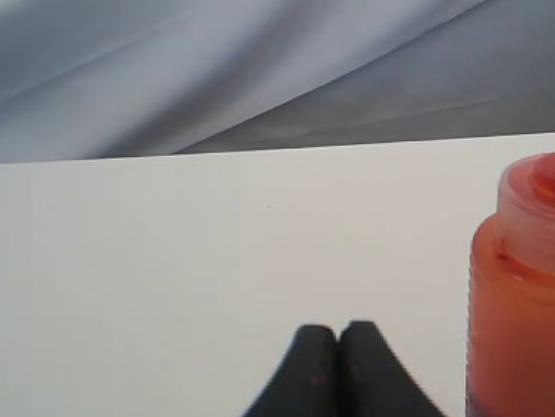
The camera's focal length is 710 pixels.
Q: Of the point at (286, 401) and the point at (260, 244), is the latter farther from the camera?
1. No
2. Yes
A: 2. Yes
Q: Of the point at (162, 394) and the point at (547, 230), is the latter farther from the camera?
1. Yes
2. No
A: 2. No
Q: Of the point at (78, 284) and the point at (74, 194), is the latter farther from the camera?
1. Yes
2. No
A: 1. Yes
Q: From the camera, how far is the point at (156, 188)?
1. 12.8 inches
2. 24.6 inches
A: 2. 24.6 inches
